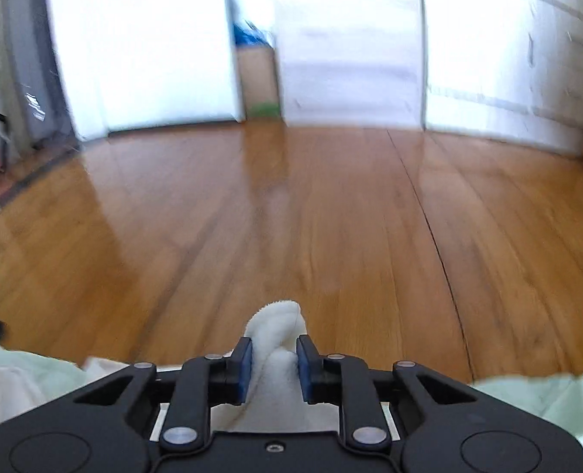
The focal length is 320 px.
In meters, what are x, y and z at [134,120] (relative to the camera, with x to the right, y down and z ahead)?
(-0.688, -0.541, 1.264)

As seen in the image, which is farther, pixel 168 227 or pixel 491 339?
pixel 168 227

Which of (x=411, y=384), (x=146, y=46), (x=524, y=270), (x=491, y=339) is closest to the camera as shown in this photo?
(x=411, y=384)

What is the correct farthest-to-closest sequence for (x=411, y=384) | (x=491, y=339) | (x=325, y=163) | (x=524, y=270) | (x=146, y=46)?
(x=146, y=46), (x=325, y=163), (x=524, y=270), (x=491, y=339), (x=411, y=384)

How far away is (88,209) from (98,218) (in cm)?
9.3

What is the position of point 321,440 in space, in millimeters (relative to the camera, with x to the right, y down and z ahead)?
(6, 40, 54)

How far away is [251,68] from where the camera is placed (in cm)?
103.9

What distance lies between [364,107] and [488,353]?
0.857 m

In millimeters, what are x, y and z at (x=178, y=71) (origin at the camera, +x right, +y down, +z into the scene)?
(-420, -654, 1079)

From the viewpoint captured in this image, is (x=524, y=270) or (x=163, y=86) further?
(x=163, y=86)

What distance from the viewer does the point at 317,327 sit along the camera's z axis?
371 mm

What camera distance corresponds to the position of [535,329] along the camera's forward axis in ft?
1.081

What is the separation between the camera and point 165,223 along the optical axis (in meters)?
0.591

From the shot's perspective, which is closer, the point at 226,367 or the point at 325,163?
the point at 226,367

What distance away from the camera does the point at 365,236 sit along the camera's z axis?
0.514 m

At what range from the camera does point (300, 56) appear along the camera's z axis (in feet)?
2.986

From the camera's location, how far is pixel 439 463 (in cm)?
4.3

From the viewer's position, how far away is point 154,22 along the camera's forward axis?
3.227 ft

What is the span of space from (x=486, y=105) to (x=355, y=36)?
1.557ft

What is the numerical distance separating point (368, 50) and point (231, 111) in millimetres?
536

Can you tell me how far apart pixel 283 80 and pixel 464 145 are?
1.998ft

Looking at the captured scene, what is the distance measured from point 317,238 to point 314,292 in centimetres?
12.0

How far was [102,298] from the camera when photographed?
1.402ft
